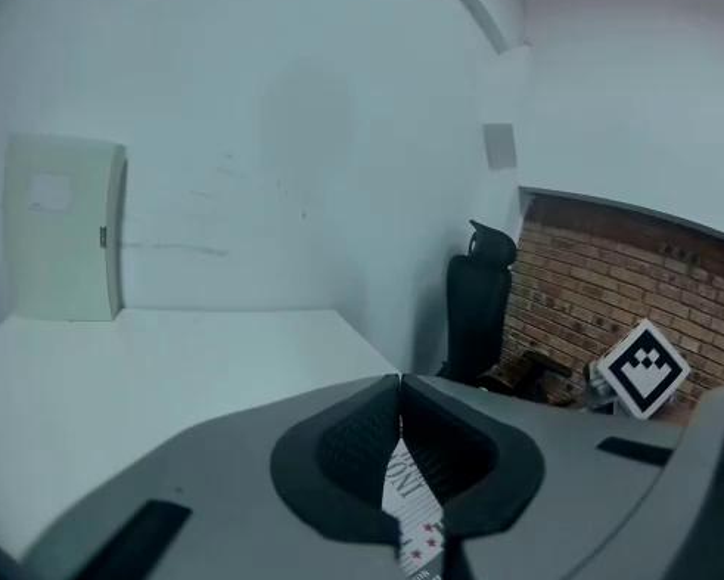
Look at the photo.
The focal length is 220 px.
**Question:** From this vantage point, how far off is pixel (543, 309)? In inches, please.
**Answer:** 36.4 in.

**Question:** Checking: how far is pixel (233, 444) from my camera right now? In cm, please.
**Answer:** 5.7 cm.

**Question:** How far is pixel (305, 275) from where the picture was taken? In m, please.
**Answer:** 0.602 m.

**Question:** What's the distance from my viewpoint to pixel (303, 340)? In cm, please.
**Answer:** 49.5 cm.

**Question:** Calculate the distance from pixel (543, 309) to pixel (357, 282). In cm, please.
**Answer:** 96.6 cm.

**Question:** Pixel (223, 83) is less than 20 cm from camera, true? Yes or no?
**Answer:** No.

